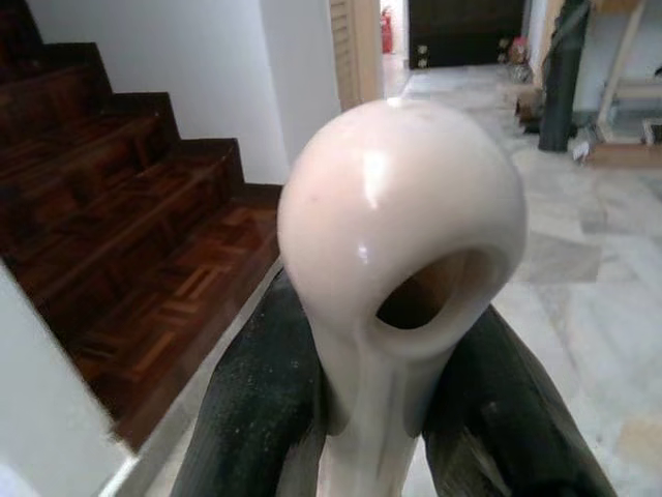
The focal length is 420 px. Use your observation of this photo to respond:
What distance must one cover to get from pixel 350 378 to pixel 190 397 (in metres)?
1.028

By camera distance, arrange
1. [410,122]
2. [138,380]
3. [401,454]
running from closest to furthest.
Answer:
[410,122] → [401,454] → [138,380]

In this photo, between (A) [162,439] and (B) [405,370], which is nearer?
(B) [405,370]

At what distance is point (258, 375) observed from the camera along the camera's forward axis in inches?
2.41

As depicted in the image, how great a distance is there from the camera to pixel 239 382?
6.1 cm

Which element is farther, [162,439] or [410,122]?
[162,439]

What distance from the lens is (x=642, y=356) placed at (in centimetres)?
99.0

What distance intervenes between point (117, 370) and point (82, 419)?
16.7cm

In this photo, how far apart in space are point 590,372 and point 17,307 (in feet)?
3.724

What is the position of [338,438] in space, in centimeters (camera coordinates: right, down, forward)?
(0.1, 3.4, 7.5)

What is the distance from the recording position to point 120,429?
0.803 meters

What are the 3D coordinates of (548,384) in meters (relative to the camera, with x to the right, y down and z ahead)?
(0.035, 0.022, 0.068)

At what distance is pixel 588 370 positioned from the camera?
0.974 m

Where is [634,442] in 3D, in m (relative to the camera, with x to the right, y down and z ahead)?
(0.609, 0.393, 0.843)

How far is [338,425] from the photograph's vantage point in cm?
7.1

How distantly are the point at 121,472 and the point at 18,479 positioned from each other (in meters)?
0.189

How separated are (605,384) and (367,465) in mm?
1087

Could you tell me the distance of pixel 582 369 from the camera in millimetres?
977

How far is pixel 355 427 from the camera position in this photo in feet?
0.230

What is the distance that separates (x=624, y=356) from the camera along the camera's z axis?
0.995 meters

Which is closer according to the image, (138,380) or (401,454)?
(401,454)

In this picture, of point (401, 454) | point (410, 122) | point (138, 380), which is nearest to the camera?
point (410, 122)

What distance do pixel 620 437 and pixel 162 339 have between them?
39.24 inches
